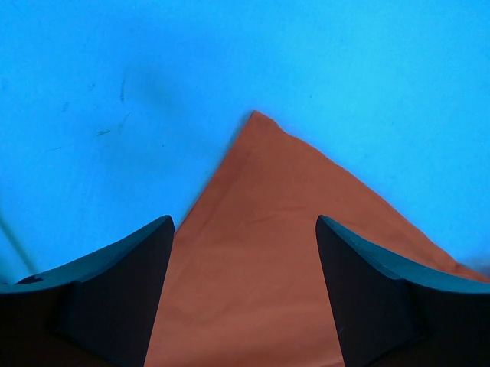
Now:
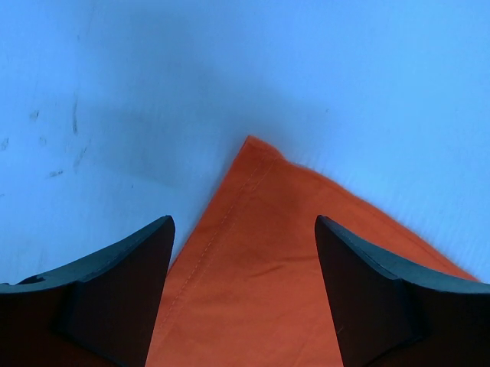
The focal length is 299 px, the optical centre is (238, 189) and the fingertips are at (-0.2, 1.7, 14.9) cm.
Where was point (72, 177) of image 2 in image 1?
[116, 135]
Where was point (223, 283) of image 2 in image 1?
[230, 227]
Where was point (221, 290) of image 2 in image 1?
[227, 233]
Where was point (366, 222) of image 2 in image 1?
[342, 182]
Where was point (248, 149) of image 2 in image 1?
[253, 121]
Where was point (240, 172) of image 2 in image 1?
[247, 138]
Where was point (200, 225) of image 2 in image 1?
[214, 178]
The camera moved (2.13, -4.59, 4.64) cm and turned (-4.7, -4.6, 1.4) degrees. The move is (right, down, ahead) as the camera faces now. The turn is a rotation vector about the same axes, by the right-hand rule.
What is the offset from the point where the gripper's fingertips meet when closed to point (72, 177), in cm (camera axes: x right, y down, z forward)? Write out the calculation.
In image 1: (116, 135)
Lens distortion: small
With the camera's turn undone = (116, 135) rotated by (4.7, 4.6, -1.4) degrees = (140, 114)
Disparity in x = 140 - 72 = 68 px
Pixels from centre = 140 - 238 = -98 px
Depth = (focal length × move right - pixels from centre × move ahead) / disparity = (299 × 2.13 - (-98) × 4.64) / 68 = (636.87 - (-454.72)) / 68 = 1091.59 / 68 = 16.1 cm
Right of the camera = (x - centre x) × depth / focal length = (72 - 238) × 16.1 / 299 = -8.9 cm
Down from the camera = (y - centre y) × depth / focal length = (177 - 189) × 16.1 / 299 = -0.6 cm
Offset = (right, down, depth) - fingertips = (-8.9, -0.6, 16.1) - (-0.2, 1.7, 14.9) = (-8.7, -2.3, 1.2) cm
Would closing now pinch that exact spot? no
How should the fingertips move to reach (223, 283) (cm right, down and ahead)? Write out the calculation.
In image 1: (230, 227)
Lens distortion: small
With the camera's turn undone = (230, 227) rotated by (4.7, 4.6, -1.4) degrees = (255, 202)
Disparity in y = 202 - 283 = -81 px
Pixels from centre = 202 - 189 = 13 px
Depth = (focal length × move down - pixels from centre × move ahead) / disparity = (299 × (-4.59) - 13 × 4.64) / (-81) = (-1372.41 - 60.32) / (-81) = -1432.73 / (-81) = 17.7 cm
Right of the camera = (x - centre x) × depth / focal length = (223 - 238) × 17.7 / 299 = -0.9 cm
Down from the camera = (y - centre y) × depth / focal length = (283 - 189) × 17.7 / 299 = 5.6 cm
Offset = (right, down, depth) - fingertips = (-0.9, 5.6, 17.7) - (-0.2, 1.7, 14.9) = (-0.7, 3.9, 2.8) cm
Would closing now pinch that exact spot? no
